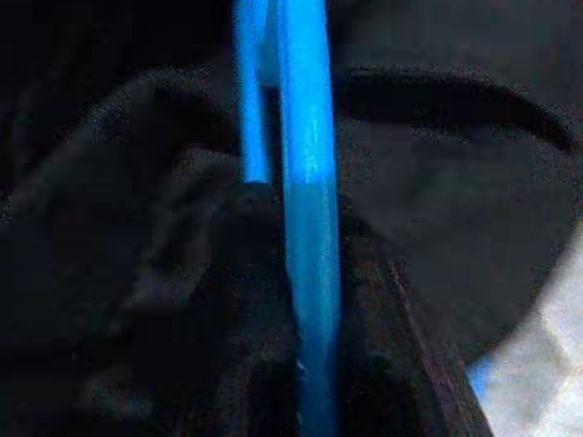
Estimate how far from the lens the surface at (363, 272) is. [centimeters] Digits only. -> 7.2
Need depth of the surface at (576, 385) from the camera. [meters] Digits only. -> 0.758
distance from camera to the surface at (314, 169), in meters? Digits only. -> 0.071
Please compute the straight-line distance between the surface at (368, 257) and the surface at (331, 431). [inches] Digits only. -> 0.9
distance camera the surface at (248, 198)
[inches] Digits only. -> 3.6
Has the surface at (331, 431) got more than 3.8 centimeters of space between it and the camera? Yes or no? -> Yes.
